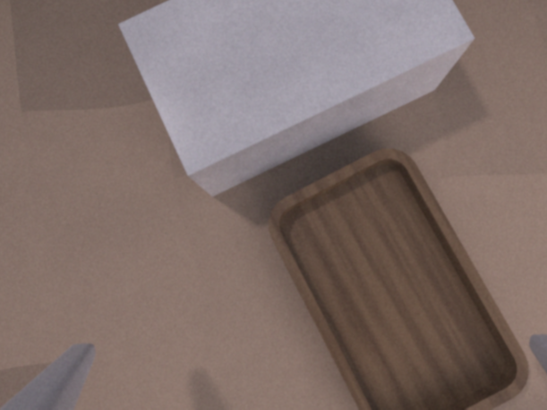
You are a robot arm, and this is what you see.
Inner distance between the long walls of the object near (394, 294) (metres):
0.040
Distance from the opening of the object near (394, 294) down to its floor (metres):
0.008
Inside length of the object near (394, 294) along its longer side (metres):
0.069
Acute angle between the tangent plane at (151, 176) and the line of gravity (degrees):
90
